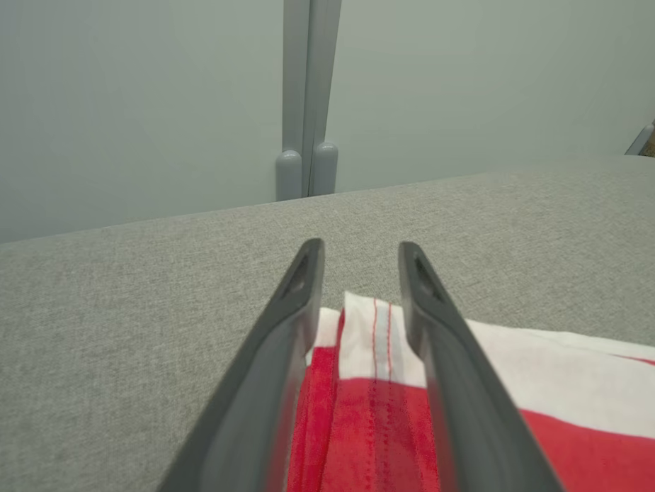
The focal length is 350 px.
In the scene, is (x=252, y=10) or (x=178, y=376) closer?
(x=178, y=376)

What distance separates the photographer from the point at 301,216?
0.214 meters

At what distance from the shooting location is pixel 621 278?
0.196 metres

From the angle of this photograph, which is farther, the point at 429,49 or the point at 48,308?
the point at 429,49

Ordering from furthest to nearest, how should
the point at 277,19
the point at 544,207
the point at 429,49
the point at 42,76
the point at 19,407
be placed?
the point at 429,49
the point at 277,19
the point at 42,76
the point at 544,207
the point at 19,407

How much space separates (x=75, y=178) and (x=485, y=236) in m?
0.440

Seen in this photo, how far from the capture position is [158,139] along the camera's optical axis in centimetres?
41.6

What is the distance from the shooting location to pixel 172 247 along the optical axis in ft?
0.595

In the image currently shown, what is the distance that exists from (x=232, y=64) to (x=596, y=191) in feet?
1.311

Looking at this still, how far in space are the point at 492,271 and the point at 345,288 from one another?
8.6cm

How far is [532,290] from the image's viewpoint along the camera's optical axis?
0.585ft

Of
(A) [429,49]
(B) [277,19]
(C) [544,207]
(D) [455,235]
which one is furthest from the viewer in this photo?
(A) [429,49]

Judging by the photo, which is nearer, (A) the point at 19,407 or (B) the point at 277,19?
(A) the point at 19,407

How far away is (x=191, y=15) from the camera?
13.60 inches

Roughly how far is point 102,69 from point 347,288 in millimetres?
354

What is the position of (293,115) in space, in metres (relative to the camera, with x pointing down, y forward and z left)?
(-0.179, 0.473, 0.045)

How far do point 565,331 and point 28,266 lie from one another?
255mm

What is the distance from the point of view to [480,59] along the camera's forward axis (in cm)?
50.8

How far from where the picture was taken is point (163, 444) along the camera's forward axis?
0.361 feet

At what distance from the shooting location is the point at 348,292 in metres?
0.165

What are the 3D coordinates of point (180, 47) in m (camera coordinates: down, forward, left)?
(-0.208, 0.362, 0.153)

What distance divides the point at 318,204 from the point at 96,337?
137 millimetres

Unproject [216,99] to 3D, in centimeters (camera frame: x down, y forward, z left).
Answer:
(-17.4, 41.3, 13.1)
